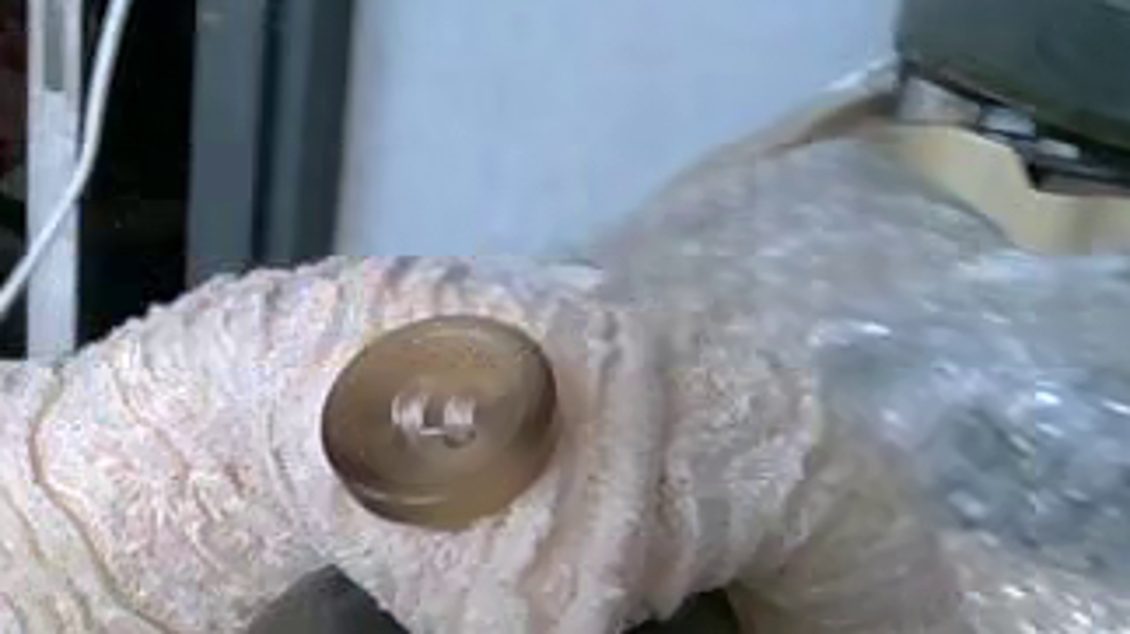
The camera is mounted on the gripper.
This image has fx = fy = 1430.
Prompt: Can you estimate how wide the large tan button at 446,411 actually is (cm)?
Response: 1.3 cm.

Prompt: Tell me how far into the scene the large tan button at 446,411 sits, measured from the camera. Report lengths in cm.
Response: 7.9 cm.

